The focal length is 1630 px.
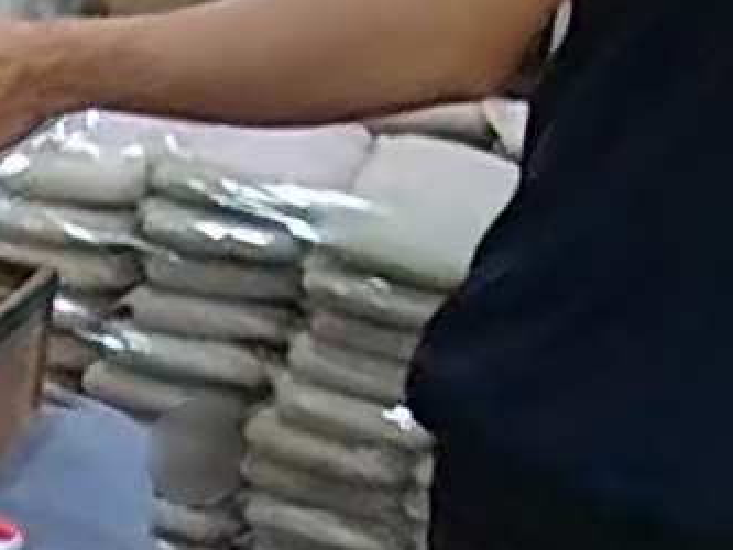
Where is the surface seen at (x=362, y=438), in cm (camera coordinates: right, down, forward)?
(-0.6, 19.0, 190.2)

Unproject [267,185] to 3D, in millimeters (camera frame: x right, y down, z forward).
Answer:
(-117, -105, 1942)

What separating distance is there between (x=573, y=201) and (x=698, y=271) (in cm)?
9.6

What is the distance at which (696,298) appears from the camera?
3.812ft

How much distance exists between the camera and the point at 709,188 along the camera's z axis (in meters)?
1.06

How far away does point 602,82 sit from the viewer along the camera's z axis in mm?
1029

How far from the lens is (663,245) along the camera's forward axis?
1.15m

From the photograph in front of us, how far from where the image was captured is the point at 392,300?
1878 millimetres

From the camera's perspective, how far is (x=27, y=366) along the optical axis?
1254mm

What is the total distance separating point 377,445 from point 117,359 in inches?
14.62

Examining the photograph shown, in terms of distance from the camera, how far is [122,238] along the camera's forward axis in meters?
2.03

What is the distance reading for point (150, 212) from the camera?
2026 mm

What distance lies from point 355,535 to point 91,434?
764 millimetres

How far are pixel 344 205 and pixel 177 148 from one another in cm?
24.2

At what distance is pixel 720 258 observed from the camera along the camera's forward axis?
1.12 metres

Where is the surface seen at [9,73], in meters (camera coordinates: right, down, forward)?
(-0.227, -0.130, 1.034)
